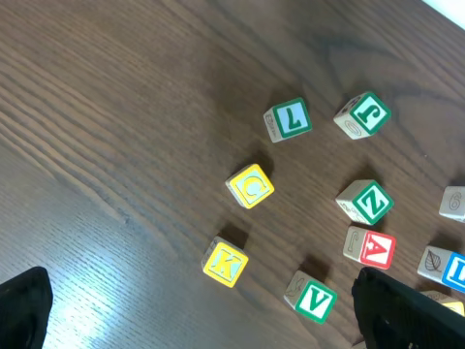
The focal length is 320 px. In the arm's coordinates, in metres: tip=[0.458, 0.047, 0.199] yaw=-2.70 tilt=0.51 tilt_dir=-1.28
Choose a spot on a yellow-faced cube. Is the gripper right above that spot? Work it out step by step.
Yellow-faced cube: at (250, 185)
Going straight down, the gripper lands at: (180, 221)
Offset right in the image ≈ 0.060 m
Offset up in the image ≈ 0.035 m
Image right, in the arm's axes = (cos(yaw), sin(yaw)) = (cos(-2.70), sin(-2.70)) = (-0.904, -0.427)
Image up, in the arm's axes = (-sin(yaw), cos(yaw)) = (0.427, -0.904)
Move = offset right × image right + offset up × image up = 0.060 × (-0.904, -0.427) + 0.035 × (0.427, -0.904) = (-0.039, -0.057) m
Goal = tip + move = (0.458, 0.047) + (-0.039, -0.057) = (0.419, -0.010) m
Length of the move = √((-0.039)² + (-0.057)²) = 0.069 m
Lined up (within 0.02 m)? 0.069 ≥ 0.02, so no
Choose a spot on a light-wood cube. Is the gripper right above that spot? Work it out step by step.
Light-wood cube: at (364, 200)
Going straight down, the gripper lands at: (180, 221)
Offset right in the image ≈ 0.164 m
Offset up in the image ≈ 0.022 m
Image right, in the arm's axes = (cos(yaw), sin(yaw)) = (cos(-2.70), sin(-2.70)) = (-0.904, -0.427)
Image up, in the arm's axes = (-sin(yaw), cos(yaw)) = (0.427, -0.904)
Move = offset right × image right + offset up × image up = 0.164 × (-0.904, -0.427) + 0.022 × (0.427, -0.904) = (-0.139, -0.090) m
Goal = tip + move = (0.458, 0.047) + (-0.139, -0.090) = (0.319, -0.043) m
Length of the move = √((-0.139)² + (-0.090)²) = 0.166 m
Lined up (within 0.02 m)? 0.166 ≥ 0.02, so no
